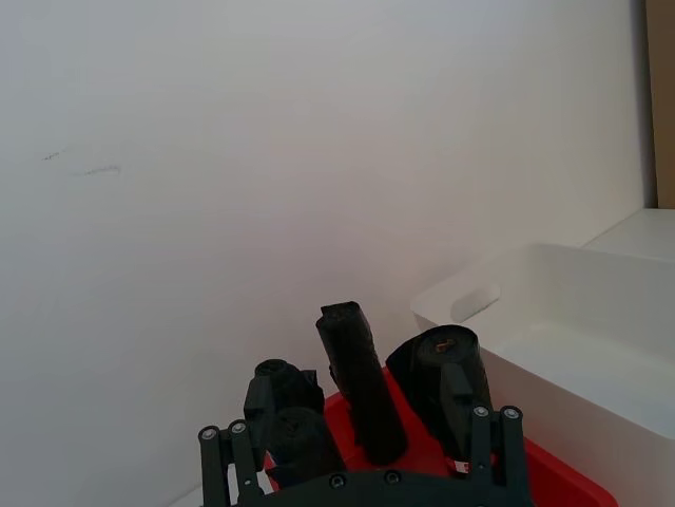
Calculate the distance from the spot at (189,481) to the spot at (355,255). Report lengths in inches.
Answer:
12.2 in
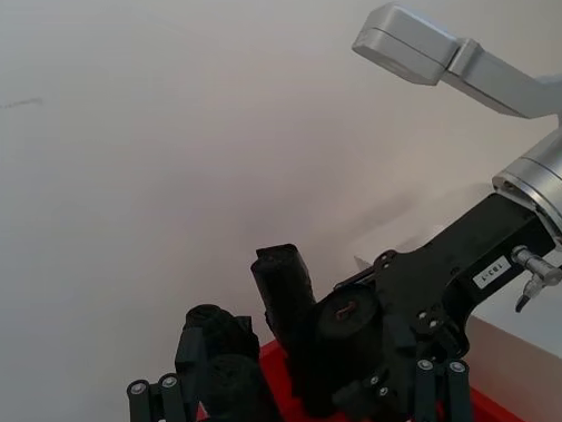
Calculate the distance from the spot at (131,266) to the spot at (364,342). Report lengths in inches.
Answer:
10.9 in
